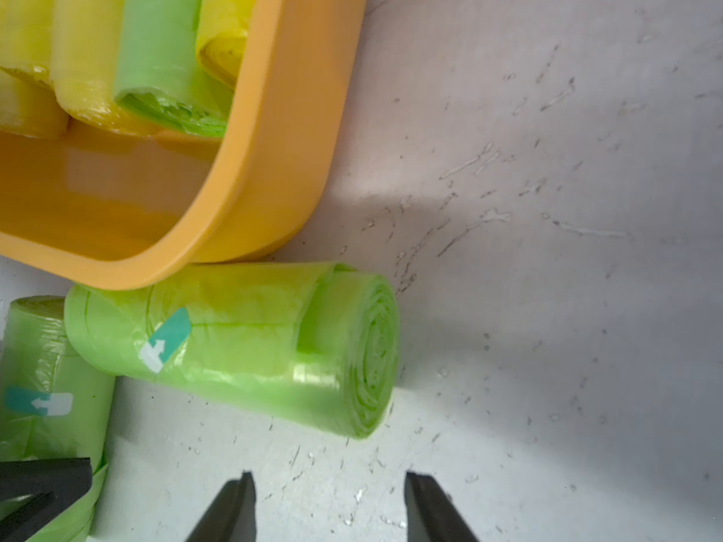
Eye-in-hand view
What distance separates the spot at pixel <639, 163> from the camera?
12.5 centimetres
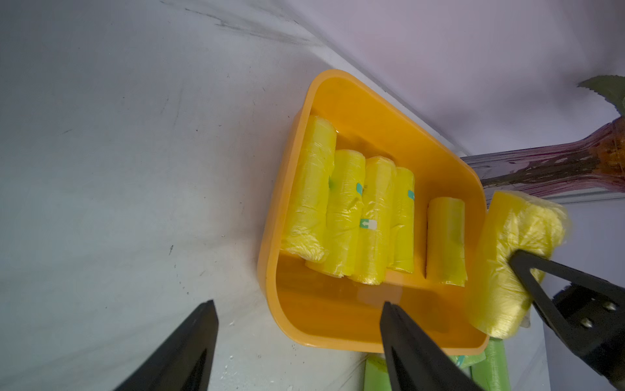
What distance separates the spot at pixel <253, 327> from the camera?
21.3 centimetres
